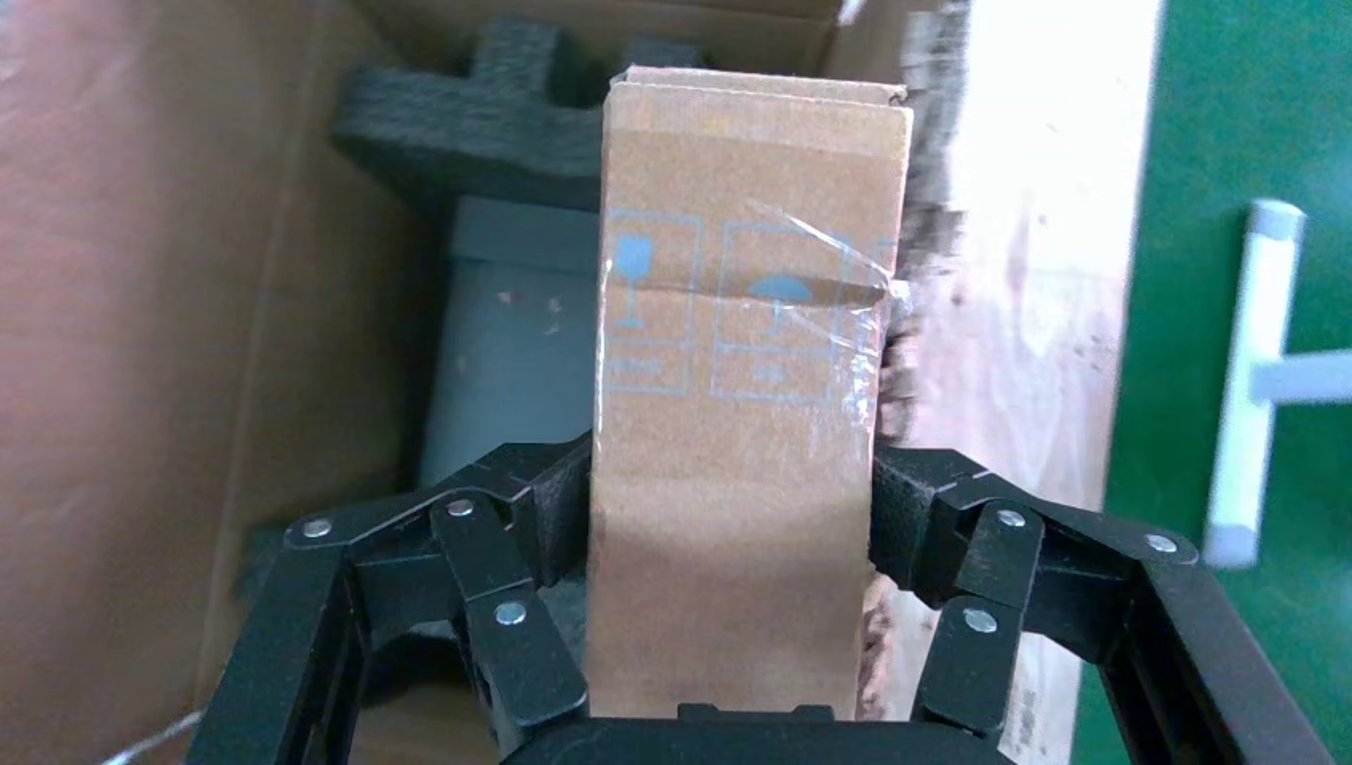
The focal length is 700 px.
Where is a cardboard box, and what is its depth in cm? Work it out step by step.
Pixel: (743, 341)
Endpoints: (598, 391), (874, 400)
Span in pixels = √((874 - 598)² + (400 - 391)²) = 276 px
Real span ≈ 4.9 cm
Depth = focal length × real span / span in pixels = 700 × 4.9 / 276 = 12.4 cm
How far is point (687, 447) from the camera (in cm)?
12.5
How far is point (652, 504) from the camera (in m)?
0.126
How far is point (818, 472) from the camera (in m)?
0.126
